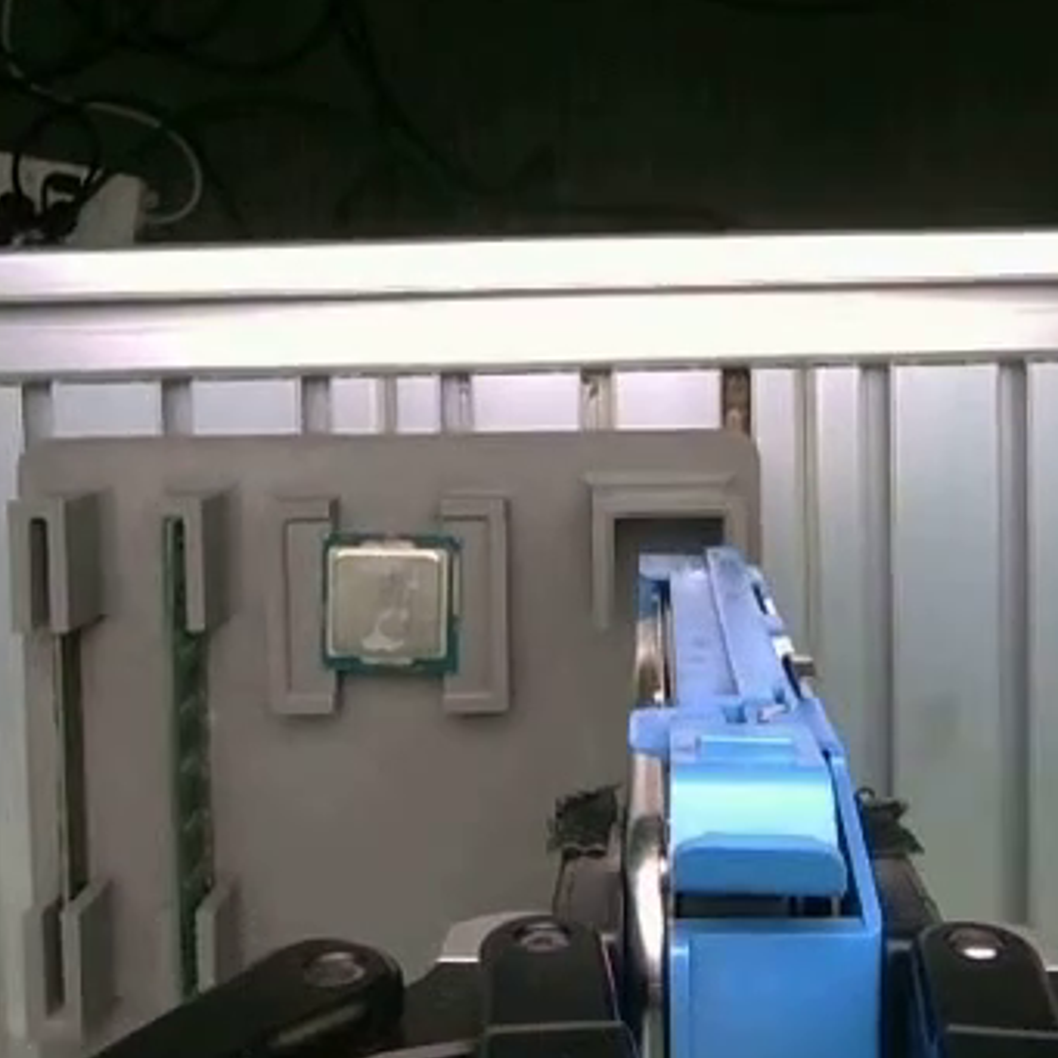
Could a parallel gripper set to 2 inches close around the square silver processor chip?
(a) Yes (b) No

a

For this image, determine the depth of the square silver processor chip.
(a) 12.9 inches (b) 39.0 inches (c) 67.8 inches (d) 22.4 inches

a

